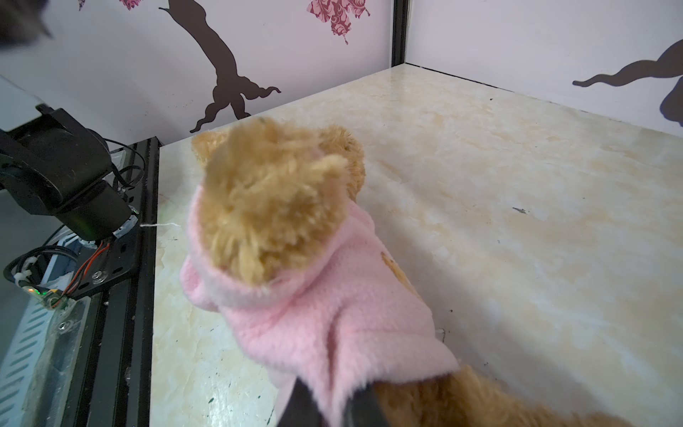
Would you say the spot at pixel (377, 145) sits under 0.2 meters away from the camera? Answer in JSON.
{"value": false}
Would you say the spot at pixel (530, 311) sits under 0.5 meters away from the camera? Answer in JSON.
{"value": true}
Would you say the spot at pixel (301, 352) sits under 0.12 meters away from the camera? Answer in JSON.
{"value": true}
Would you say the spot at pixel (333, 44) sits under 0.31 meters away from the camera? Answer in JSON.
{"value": false}
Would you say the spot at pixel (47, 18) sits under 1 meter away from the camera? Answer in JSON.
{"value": true}
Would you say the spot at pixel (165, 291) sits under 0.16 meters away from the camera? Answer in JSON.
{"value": false}
